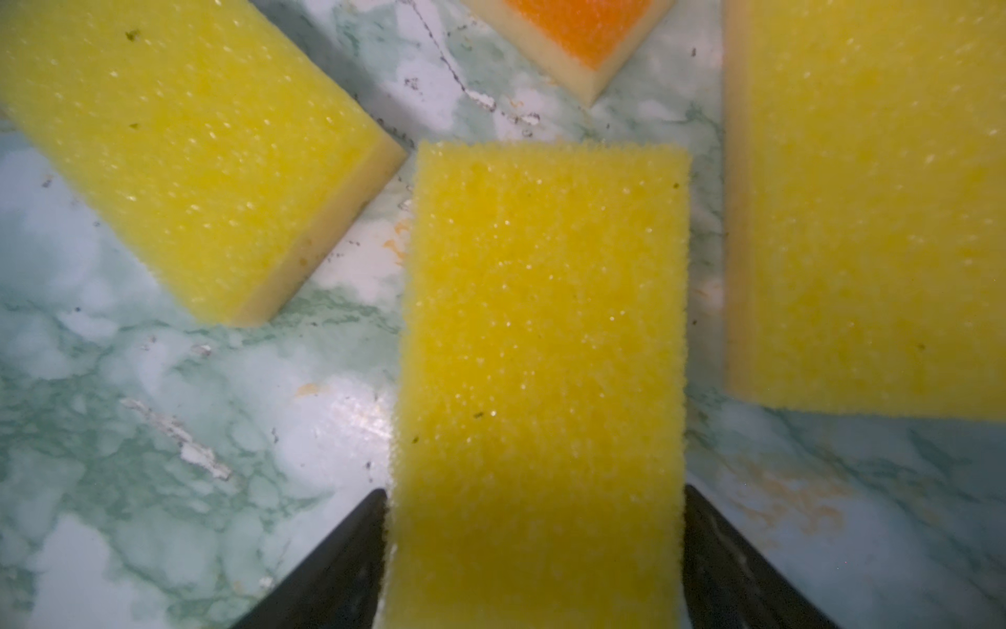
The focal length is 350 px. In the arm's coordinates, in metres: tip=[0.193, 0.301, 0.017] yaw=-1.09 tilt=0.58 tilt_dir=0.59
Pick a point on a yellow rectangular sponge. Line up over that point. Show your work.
Yellow rectangular sponge: pixel (228, 160)
Going straight down, the gripper lands at: (520, 509)
Gap right in the image ≈ -0.081 m
Gap up in the image ≈ 0.089 m
Image right, in the arm's axes = (cos(yaw), sin(yaw)) = (cos(-1.09), sin(-1.09)) = (0.462, -0.887)
Image up, in the arm's axes = (-sin(yaw), cos(yaw)) = (0.887, 0.462)
Move = gap right * image right + gap up * image up = -0.081 * (0.462, -0.887) + 0.089 * (0.887, 0.462) = (0.042, 0.113) m
New position = tip + move = (0.193, 0.301) + (0.042, 0.113) = (0.235, 0.414) m
Distance to move = sqrt(0.042^2 + 0.113^2) = 0.121 m
Already lined up (within 0.02 m)? 0.121 >= 0.02, so no
